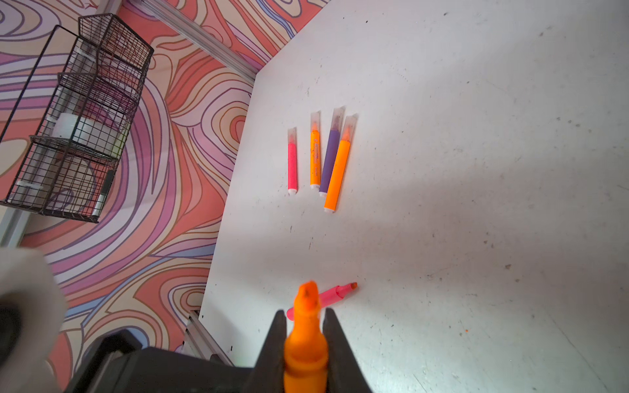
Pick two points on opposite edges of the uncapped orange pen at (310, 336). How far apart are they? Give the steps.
True size ≈ 1.2 cm
Edge pixels: (287, 336), (324, 336)
Size in the image = 324 − 287 = 37 px
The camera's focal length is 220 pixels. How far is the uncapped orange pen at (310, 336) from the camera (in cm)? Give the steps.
Depth = focal length × true size ÷ size in the image = 220 × 1.2 ÷ 37 = 7.1 cm
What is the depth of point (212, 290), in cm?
54.7
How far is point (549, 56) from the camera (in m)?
0.176
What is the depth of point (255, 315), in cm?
38.4
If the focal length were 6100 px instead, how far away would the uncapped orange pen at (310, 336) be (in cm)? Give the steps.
Depth = focal length × true size ÷ size in the image = 6100 × 1.2 ÷ 37 = 197.8 cm
